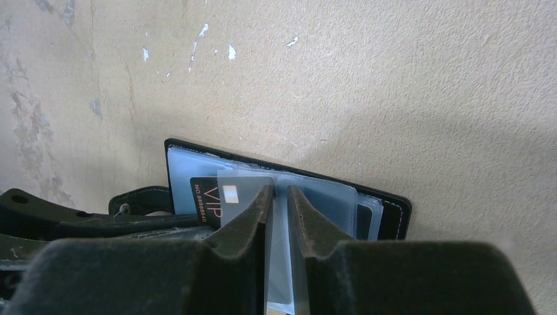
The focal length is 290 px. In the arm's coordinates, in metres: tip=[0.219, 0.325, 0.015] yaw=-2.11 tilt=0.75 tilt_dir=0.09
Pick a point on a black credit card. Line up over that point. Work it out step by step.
Black credit card: pixel (225, 195)
Where the gripper would land: (283, 189)
Offset right in the picture ≈ -0.037 m
Offset up in the picture ≈ -0.009 m
Picture right, in the arm's axes = (cos(yaw), sin(yaw)) = (cos(-2.11), sin(-2.11)) = (-0.513, -0.858)
Picture up, in the arm's axes = (-sin(yaw), cos(yaw)) = (0.858, -0.513)
Move = offset right × picture right + offset up × picture up = -0.037 × (-0.513, -0.858) + (-0.009) × (0.858, -0.513) = (0.011, 0.036) m
Goal = tip + move = (0.219, 0.325) + (0.011, 0.036) = (0.230, 0.361) m
Distance to move = √(0.011² + 0.036²) = 0.038 m
Lined up before the move (within 0.02 m)? 0.038 ≥ 0.02, so no
